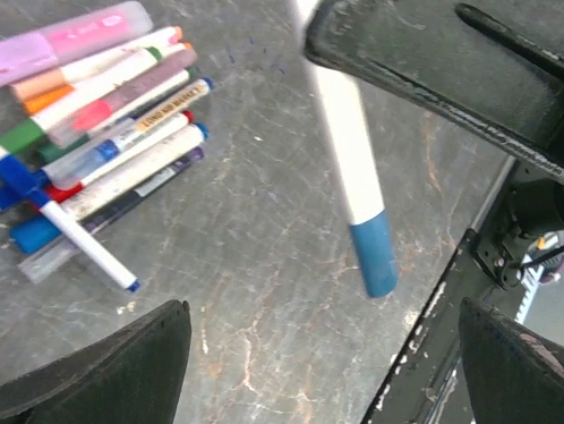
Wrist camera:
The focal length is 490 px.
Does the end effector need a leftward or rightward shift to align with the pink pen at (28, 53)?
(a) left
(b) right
a

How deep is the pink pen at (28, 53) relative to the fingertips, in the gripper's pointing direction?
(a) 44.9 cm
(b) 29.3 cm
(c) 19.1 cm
c

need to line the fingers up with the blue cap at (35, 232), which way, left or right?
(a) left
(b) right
a

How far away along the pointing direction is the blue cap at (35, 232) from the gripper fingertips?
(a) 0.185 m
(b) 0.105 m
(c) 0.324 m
b

